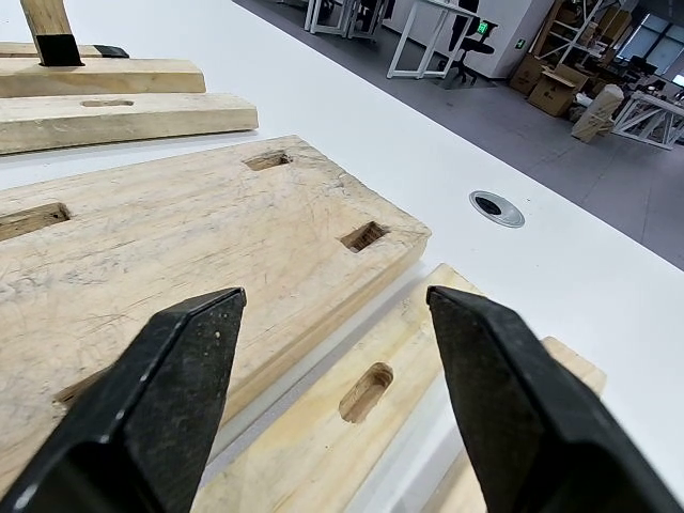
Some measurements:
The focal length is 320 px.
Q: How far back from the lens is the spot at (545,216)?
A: Roughly 34.7 cm from the viewpoint.
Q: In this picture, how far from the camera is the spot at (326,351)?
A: 16.1 cm, roughly.
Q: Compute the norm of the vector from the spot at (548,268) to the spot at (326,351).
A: I get 22.3 cm.
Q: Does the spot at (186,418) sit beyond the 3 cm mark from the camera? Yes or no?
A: Yes
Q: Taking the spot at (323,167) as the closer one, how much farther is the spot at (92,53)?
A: By about 5.0 cm.
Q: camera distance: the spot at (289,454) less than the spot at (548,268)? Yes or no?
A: Yes
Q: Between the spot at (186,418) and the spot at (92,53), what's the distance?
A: Somewhere around 36.8 cm.
